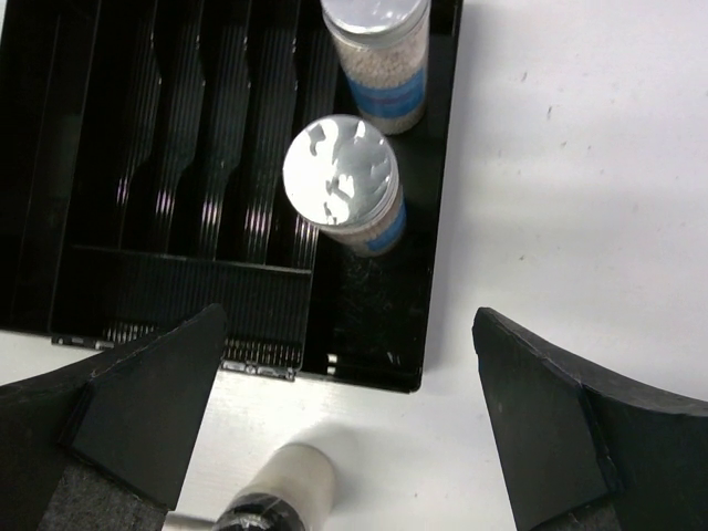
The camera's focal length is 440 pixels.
The camera is separated from the surface at (268, 151) by 0.372 metres.
From the viewpoint of this photo, the surface at (237, 173) is 0.370 metres away.
The image puts the surface at (461, 497) at a depth of 0.343 metres.
The z-distance from the camera to the surface at (243, 257) is 0.370 metres.
The surface at (653, 324) lies at roughly 0.333 metres from the camera.
From the viewpoint of this photo, the surface at (123, 92) is 0.386 metres away.
Seen from the camera, the surface at (652, 28) lies at a depth of 0.348 metres.
As the crow flies, the surface at (123, 92) to the surface at (653, 324) is 0.486 metres.
